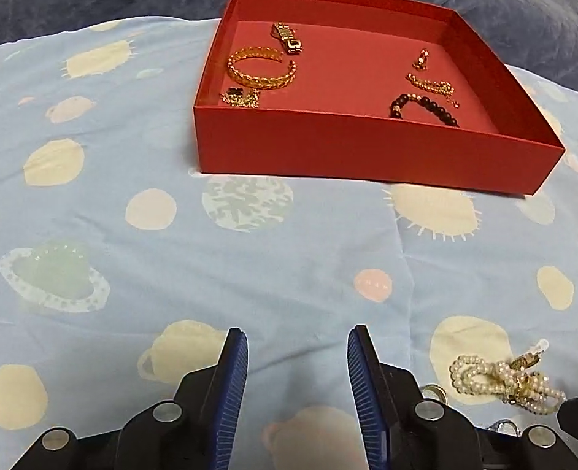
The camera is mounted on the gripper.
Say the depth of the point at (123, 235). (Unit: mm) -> 191mm
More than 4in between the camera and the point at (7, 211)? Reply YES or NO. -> YES
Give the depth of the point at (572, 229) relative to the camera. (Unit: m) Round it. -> 0.24m
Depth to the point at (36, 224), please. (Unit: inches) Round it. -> 7in
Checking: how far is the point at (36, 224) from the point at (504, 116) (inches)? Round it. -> 14in
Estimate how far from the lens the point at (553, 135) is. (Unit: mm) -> 213mm
